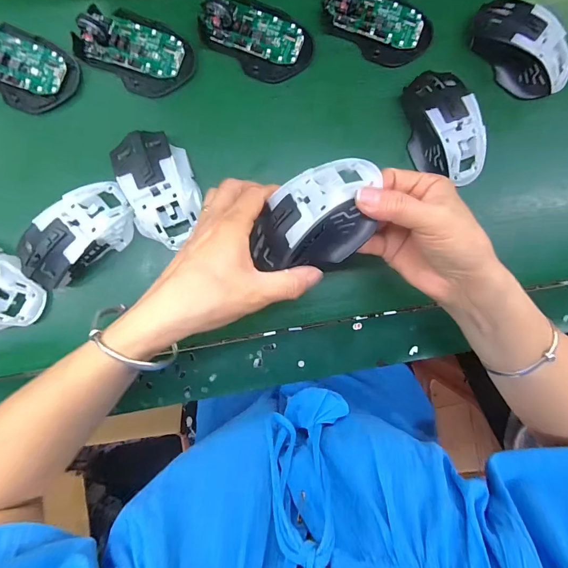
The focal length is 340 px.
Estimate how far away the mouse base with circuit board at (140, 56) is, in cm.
33.7
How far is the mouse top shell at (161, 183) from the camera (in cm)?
32.4
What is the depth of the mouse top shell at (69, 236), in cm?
31.9
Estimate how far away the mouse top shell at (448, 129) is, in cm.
34.0
